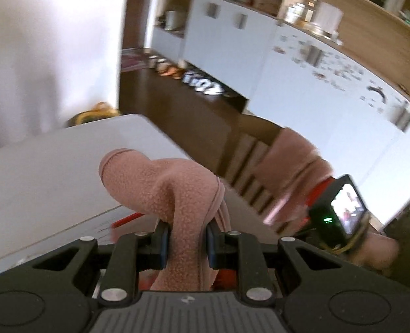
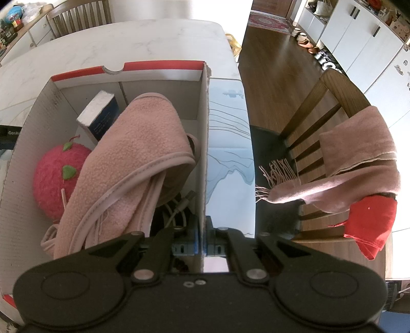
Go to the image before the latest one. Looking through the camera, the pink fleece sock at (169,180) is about 0.14 meters away.
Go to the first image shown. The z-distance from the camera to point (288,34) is 1.62 meters.
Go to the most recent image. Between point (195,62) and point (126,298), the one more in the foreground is point (126,298).
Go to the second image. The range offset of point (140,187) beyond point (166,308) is 0.09 meters.
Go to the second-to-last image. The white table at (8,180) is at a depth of 0.42 meters.
